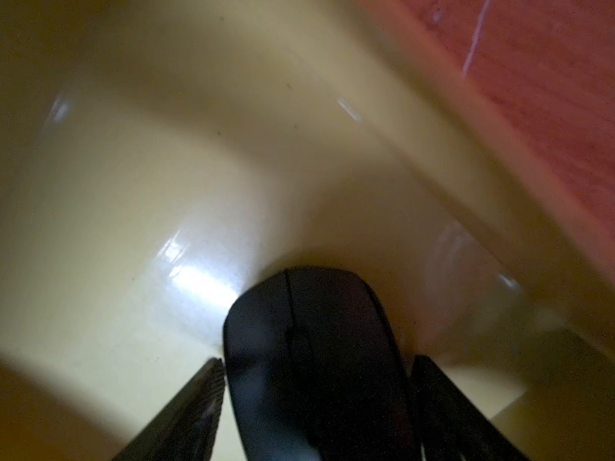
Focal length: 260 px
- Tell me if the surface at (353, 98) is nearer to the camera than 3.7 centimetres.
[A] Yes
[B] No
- B
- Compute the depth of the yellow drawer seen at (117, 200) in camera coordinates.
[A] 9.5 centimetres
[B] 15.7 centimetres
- A
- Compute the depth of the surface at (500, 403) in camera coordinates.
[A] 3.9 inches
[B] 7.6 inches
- A
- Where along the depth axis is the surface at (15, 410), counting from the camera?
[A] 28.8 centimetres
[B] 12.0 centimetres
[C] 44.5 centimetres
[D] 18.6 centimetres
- B
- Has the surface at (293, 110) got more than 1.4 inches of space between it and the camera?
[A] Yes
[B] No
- A
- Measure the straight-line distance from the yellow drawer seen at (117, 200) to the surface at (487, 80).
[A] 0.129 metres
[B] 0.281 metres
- A
